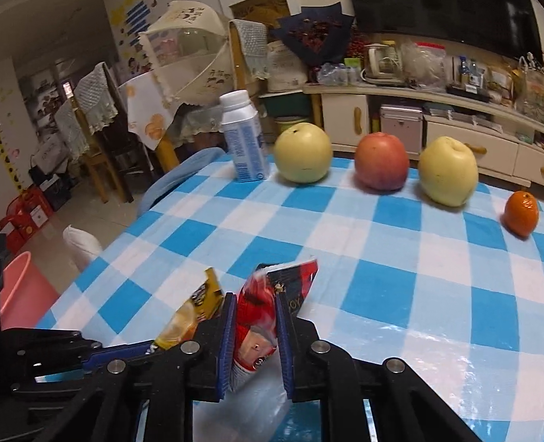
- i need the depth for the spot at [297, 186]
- 13.1 inches.
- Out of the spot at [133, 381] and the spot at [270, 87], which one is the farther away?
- The spot at [270, 87].
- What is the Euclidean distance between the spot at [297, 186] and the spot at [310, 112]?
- 46.1 inches.
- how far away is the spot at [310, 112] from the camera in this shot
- 52.2 inches.
